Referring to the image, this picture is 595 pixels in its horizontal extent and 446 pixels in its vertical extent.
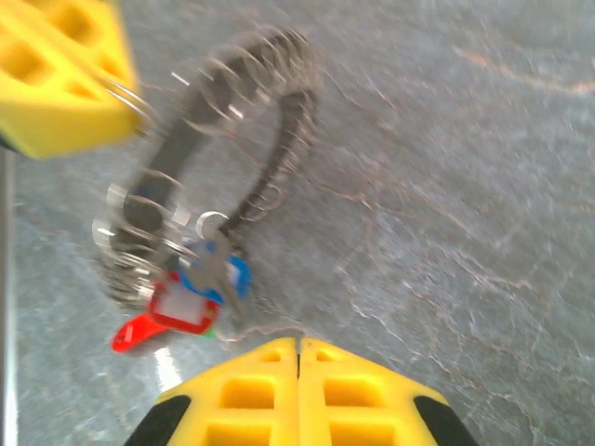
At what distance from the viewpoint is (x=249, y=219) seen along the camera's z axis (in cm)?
24.9

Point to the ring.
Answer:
(279,122)

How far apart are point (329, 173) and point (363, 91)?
0.286 feet

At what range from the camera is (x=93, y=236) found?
0.873 ft

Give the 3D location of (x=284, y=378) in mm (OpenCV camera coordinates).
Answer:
(-3, 31, 70)

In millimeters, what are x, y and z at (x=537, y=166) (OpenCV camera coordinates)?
(152, -34, 231)

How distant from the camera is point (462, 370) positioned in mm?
179

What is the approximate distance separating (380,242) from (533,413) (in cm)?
11.0

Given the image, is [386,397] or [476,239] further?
[476,239]

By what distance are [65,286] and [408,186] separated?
24.2cm

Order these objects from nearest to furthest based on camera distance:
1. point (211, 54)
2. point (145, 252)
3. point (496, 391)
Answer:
point (145, 252) → point (496, 391) → point (211, 54)

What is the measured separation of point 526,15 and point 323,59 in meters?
0.178

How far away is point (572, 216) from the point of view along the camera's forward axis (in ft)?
0.688

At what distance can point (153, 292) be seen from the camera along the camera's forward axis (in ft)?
0.444

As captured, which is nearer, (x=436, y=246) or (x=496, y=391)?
(x=496, y=391)

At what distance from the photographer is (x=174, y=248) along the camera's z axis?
135mm

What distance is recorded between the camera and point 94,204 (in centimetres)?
28.2

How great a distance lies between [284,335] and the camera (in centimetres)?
20.3
